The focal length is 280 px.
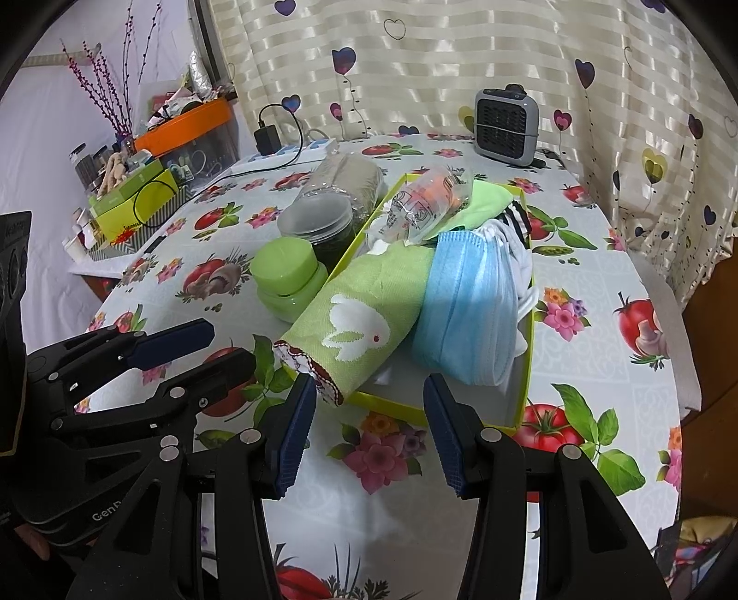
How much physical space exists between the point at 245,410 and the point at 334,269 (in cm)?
13.1

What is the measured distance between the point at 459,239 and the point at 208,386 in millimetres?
151

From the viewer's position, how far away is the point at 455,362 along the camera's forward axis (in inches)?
5.65

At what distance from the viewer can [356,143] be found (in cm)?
56.5

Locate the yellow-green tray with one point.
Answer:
(517, 406)

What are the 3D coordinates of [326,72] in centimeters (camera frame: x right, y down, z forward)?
(-9.1, -52.4, 46.0)

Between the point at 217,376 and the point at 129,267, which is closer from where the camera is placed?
the point at 217,376

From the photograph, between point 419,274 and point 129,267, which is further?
point 129,267

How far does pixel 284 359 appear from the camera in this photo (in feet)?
0.515

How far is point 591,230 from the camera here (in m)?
0.261

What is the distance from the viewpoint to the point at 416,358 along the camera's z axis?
0.166m

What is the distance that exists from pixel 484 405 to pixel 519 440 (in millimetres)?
34

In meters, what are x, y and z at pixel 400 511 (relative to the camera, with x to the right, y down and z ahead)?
(0.019, 0.117, 0.133)

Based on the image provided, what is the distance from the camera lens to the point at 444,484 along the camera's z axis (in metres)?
0.139

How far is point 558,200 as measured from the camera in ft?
1.036

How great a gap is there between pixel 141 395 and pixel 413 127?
0.688 m

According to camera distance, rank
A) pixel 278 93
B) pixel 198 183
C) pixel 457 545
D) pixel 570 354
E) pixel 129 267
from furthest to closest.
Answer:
pixel 198 183, pixel 278 93, pixel 129 267, pixel 570 354, pixel 457 545

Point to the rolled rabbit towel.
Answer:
(358,330)

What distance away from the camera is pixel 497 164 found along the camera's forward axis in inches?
16.25
